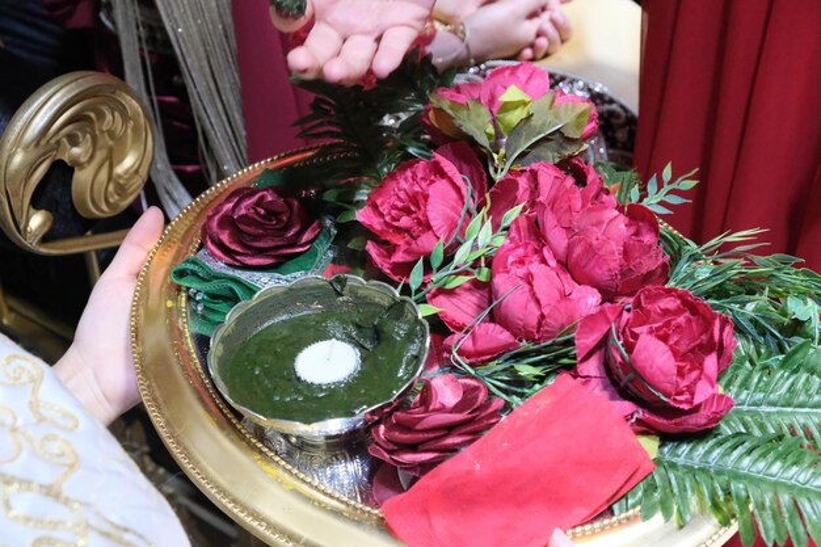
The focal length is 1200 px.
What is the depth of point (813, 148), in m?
0.845
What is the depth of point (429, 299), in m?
0.704
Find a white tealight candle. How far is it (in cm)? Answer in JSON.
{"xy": [327, 362], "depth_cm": 67.5}
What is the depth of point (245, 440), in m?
0.672
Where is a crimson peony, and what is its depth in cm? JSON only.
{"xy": [659, 360], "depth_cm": 62.6}
